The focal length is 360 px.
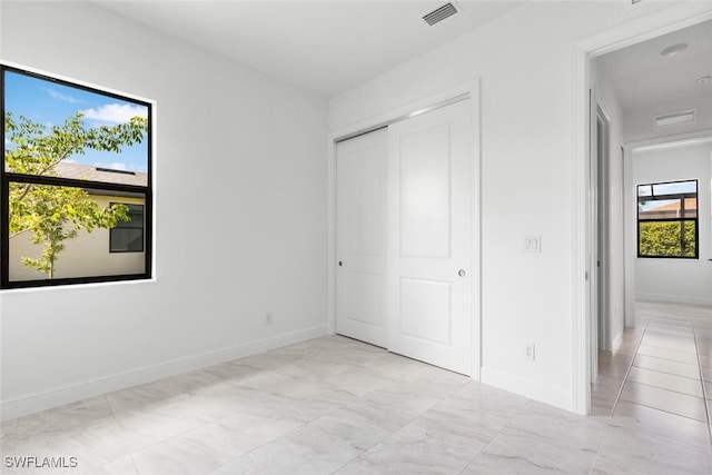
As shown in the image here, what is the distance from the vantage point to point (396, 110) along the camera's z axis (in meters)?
3.59

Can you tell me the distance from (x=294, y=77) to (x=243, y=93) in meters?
0.61

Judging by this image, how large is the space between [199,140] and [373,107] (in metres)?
1.81

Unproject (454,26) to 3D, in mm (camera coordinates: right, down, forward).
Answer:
(809, -1736, 2918)

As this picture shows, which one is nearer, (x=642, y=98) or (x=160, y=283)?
(x=160, y=283)

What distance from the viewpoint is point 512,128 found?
9.00 feet

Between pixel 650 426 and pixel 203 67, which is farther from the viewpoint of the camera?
pixel 203 67

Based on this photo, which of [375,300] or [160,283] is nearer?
[160,283]

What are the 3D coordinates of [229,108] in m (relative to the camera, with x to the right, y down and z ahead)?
(-1.23, -1.26, 3.46)

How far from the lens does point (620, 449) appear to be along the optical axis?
1960 mm

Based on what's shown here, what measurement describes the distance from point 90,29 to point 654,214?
8698mm

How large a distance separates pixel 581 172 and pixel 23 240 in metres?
3.83

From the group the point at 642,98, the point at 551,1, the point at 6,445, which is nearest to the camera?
the point at 6,445

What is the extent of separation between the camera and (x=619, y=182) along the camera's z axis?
4.31 meters

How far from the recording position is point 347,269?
4254 millimetres

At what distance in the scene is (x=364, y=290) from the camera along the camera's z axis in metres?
4.07

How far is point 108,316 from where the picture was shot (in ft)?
8.96

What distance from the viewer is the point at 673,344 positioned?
153 inches

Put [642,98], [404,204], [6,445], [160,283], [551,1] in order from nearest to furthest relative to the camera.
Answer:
[6,445]
[551,1]
[160,283]
[404,204]
[642,98]

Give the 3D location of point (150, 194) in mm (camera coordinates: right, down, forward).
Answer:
(-1723, -364, 2982)

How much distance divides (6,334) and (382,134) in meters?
3.47

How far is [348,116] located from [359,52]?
2.82 feet

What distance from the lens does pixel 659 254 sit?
6.61 m
